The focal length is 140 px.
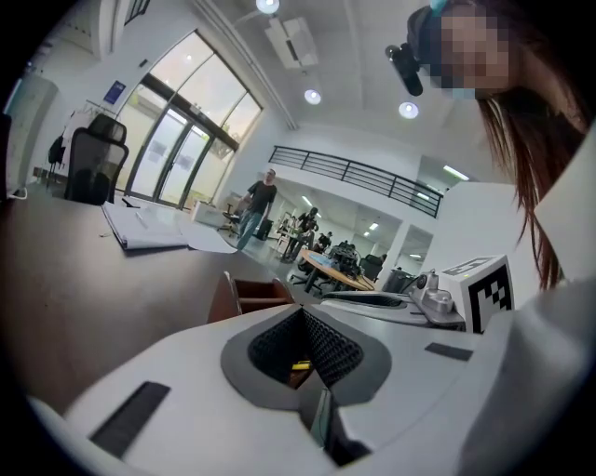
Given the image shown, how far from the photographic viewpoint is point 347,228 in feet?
16.660

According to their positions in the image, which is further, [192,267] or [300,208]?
[300,208]

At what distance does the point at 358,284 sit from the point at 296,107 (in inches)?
236.56

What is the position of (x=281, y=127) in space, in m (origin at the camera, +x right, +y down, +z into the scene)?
(-0.639, -4.021, 4.394)

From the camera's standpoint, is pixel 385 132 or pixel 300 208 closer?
pixel 385 132

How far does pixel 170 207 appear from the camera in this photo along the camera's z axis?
281.9 centimetres

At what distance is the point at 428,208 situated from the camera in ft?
9.640

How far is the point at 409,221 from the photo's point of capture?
119.55 inches

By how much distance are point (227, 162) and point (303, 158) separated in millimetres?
2371

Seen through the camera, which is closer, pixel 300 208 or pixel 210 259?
pixel 210 259

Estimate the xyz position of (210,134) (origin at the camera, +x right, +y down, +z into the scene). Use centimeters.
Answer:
(-230.1, -268.5, 283.2)

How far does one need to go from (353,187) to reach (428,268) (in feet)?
9.211

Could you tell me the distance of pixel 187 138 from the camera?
2396 millimetres

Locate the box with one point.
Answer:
(247,296)

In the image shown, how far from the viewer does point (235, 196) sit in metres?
4.207

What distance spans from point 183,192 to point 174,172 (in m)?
0.591

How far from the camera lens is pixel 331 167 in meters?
3.894

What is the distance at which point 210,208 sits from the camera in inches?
131.20
